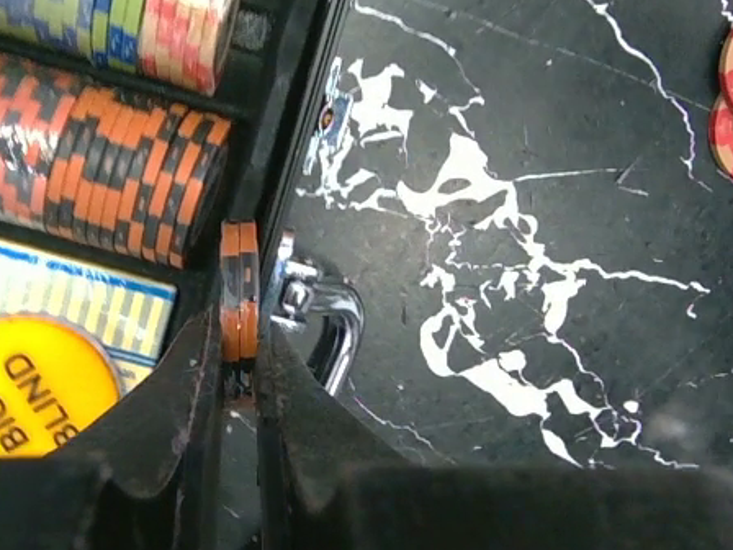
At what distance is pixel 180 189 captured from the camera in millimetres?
155

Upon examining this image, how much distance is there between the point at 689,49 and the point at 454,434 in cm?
13.5

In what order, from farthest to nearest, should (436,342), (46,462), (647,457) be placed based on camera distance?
1. (647,457)
2. (436,342)
3. (46,462)

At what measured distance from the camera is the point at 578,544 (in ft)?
0.111

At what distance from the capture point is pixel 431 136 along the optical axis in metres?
0.211

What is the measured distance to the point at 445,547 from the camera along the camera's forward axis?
0.108ft

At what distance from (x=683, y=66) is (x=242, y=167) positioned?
0.450ft

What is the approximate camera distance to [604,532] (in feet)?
0.113

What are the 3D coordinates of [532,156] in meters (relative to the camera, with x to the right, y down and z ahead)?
(0.048, -0.035, 0.218)

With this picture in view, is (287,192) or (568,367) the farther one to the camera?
(568,367)

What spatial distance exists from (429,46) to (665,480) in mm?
184

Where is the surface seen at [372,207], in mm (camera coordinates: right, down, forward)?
(1, -20, 213)

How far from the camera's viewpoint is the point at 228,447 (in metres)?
0.222

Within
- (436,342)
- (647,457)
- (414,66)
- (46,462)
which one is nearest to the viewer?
(46,462)

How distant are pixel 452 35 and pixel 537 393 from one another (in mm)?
115

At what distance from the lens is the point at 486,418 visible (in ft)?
0.778

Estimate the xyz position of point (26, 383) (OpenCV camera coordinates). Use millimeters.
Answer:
(-85, 28, 168)

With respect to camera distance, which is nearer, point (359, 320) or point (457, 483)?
point (457, 483)

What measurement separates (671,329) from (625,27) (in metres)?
0.095

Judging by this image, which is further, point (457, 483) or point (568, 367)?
point (568, 367)

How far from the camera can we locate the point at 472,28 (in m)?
0.206

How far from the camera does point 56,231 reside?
0.161 metres
